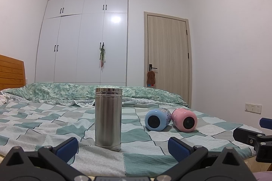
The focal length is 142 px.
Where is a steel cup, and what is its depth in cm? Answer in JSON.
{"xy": [107, 119], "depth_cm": 30.7}
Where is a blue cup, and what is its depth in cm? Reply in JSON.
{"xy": [157, 119], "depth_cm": 48.0}
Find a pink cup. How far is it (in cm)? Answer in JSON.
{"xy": [185, 120], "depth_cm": 46.5}
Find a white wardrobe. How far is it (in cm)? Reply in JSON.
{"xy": [84, 40], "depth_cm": 227.4}
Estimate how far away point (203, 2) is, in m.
1.73
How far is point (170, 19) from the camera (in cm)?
230.4
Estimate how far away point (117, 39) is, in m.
2.30
